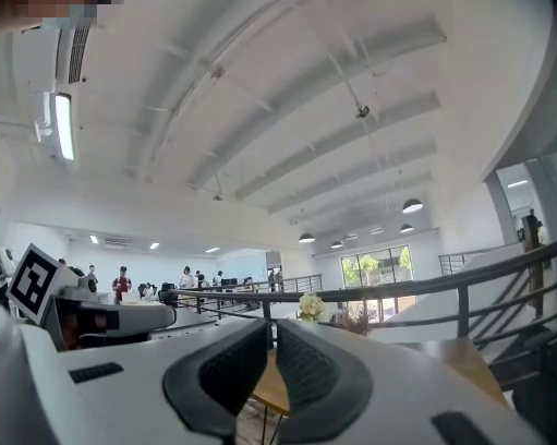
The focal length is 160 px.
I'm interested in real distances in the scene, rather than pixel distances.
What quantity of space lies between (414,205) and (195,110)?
15.567 feet

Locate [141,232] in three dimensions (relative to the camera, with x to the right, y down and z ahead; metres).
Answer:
(-3.170, 0.177, 3.131)

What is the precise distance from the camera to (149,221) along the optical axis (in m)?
3.32

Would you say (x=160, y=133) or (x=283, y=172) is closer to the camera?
(x=160, y=133)

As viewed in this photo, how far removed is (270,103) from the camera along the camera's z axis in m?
2.39

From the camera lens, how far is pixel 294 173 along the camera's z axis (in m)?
4.51

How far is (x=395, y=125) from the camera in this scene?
2900 mm

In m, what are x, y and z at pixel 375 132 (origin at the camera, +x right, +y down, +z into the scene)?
(2.077, -1.958, 3.107)

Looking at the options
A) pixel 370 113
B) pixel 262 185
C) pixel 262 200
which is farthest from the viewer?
pixel 262 200

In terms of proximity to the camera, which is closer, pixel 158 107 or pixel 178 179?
pixel 158 107

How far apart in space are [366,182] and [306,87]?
3.70 meters

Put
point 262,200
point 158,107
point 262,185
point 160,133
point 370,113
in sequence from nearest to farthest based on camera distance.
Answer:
point 158,107 → point 160,133 → point 370,113 → point 262,185 → point 262,200

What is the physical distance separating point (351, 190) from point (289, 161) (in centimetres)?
253.6

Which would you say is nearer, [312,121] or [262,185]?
[312,121]

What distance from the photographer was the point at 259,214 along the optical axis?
5.90m

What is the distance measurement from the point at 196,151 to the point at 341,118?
2922mm

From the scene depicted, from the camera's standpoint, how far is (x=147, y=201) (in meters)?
3.32

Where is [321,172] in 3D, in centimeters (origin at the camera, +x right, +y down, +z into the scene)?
(119.9, -140.8, 457.5)

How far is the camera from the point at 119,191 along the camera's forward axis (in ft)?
9.32

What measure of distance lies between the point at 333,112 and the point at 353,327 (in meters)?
3.32

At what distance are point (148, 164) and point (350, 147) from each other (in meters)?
4.37

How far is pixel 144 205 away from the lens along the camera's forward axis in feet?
10.67

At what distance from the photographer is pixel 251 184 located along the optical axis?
479.8 cm
